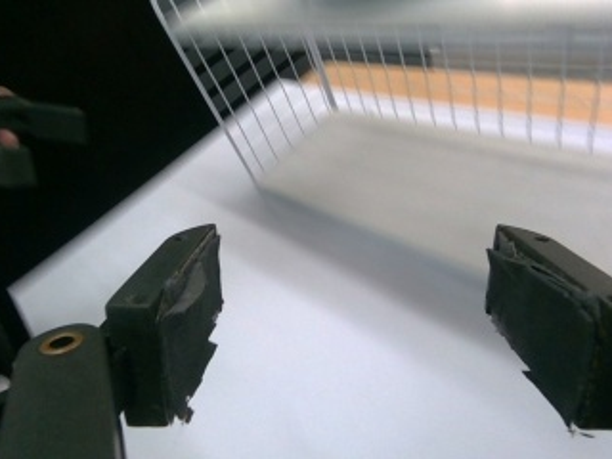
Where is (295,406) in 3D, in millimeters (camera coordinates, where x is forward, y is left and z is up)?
(306, 7, -130)

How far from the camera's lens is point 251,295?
0.40m

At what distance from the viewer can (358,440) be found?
0.27 meters

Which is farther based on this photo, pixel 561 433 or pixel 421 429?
pixel 421 429

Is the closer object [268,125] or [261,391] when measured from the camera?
[261,391]

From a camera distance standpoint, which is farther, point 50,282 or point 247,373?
point 50,282

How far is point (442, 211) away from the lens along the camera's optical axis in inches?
14.30

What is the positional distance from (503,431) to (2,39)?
117.8 centimetres

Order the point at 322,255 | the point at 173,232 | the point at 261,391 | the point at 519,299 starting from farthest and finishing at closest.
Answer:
the point at 173,232 → the point at 322,255 → the point at 261,391 → the point at 519,299

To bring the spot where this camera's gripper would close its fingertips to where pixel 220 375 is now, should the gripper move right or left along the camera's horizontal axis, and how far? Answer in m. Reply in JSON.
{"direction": "left", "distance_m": 0.083}

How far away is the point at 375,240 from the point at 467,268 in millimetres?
95

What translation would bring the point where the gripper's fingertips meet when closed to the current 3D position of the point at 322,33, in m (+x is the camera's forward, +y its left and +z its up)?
(0.134, 0.002, 0.123)

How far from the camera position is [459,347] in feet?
0.95

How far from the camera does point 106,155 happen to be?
3.576 feet

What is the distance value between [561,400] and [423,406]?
0.719 ft

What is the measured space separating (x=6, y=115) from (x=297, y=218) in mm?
261

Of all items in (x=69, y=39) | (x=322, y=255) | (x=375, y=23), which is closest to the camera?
(x=375, y=23)

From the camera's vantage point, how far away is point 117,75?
3.516 feet

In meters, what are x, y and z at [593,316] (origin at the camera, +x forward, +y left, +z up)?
(0.066, -0.047, -0.014)

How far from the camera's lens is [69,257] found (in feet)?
1.82

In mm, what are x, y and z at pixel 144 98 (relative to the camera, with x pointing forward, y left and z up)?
(1111, 426, 347)

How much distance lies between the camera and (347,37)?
9.53 inches

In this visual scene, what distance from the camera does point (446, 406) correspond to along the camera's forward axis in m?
0.27

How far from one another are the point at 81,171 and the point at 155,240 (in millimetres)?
698

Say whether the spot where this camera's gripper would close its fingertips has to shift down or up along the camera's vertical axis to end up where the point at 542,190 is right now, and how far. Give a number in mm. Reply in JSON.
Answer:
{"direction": "up", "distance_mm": 39}

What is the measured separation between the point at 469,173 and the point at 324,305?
0.18 metres

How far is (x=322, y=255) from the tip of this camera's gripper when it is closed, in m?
0.29
